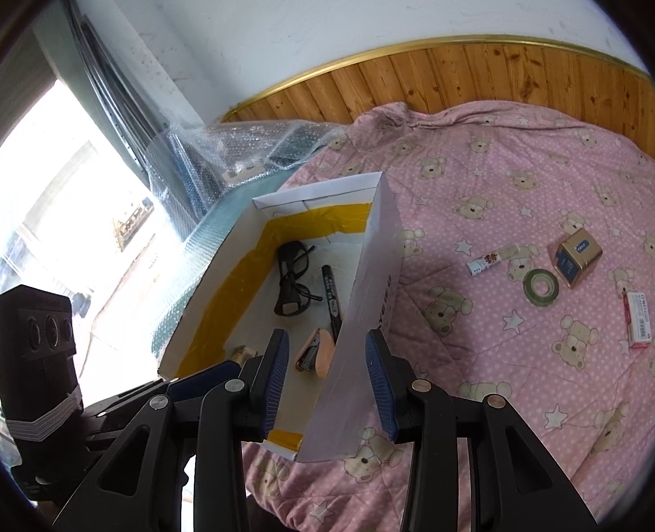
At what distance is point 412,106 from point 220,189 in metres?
0.720

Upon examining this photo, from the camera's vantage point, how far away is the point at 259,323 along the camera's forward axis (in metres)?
0.391

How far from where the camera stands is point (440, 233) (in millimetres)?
350

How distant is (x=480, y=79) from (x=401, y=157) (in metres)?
0.286

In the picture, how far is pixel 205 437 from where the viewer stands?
5.1cm

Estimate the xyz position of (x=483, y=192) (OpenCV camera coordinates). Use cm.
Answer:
(25.8, -12.3, 36.0)

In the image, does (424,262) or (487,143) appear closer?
(424,262)

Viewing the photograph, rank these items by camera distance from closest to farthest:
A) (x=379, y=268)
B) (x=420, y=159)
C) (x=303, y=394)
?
(x=379, y=268)
(x=303, y=394)
(x=420, y=159)

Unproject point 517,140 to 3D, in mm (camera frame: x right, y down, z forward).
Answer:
(395, -261, 380)

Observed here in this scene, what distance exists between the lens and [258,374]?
8.3 centimetres

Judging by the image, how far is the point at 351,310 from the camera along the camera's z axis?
7.79 inches

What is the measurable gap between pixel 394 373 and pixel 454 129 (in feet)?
1.962

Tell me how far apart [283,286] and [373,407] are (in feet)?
0.752

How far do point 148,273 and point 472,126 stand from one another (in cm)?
345.0

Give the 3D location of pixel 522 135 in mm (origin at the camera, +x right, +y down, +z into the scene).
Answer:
(415, -278, 379)

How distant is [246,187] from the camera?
81.0cm

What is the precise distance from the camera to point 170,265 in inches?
29.07

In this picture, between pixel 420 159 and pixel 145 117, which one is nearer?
pixel 420 159

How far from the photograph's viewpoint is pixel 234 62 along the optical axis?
2.060 feet

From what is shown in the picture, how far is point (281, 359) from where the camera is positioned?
10.1 centimetres

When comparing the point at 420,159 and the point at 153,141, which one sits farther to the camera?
the point at 153,141

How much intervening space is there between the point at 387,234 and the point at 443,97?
469 millimetres

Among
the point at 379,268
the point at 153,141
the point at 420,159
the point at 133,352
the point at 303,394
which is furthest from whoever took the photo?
the point at 153,141
